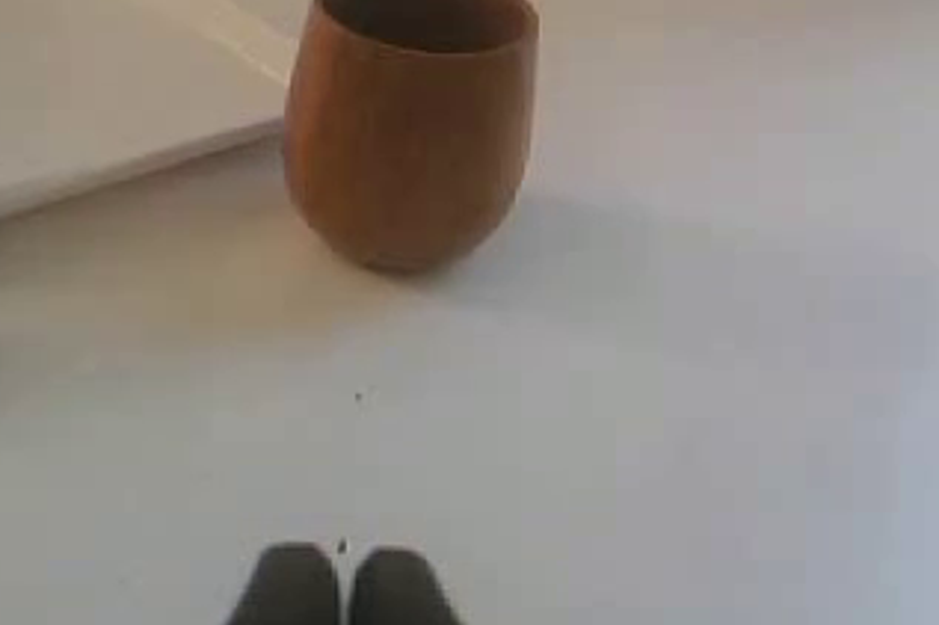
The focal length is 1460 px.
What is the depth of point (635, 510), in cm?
36.9
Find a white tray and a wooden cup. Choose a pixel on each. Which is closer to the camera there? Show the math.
White tray: pixel (39, 60), depth ~ 53.4 cm
Wooden cup: pixel (413, 81), depth ~ 39.6 cm
Compare the depths: 39.6 < 53.4
Answer: wooden cup
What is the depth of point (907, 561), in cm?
36.5
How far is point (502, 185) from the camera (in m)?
0.428
